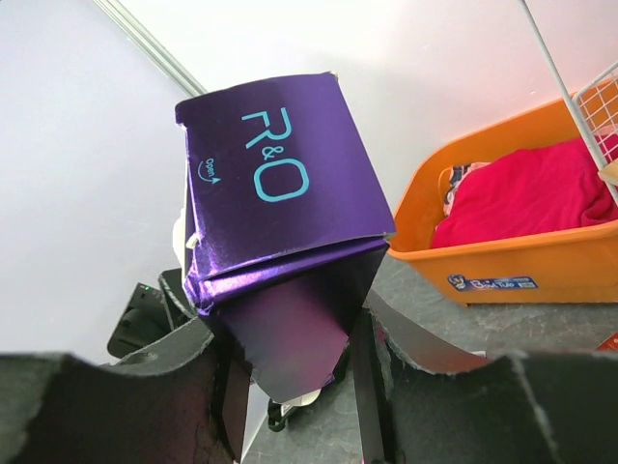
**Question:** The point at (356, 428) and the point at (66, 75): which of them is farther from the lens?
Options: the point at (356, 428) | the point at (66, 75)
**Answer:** the point at (66, 75)

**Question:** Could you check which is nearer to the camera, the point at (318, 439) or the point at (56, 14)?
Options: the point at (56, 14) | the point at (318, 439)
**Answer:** the point at (318, 439)

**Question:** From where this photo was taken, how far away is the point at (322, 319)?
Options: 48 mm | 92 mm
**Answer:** 92 mm

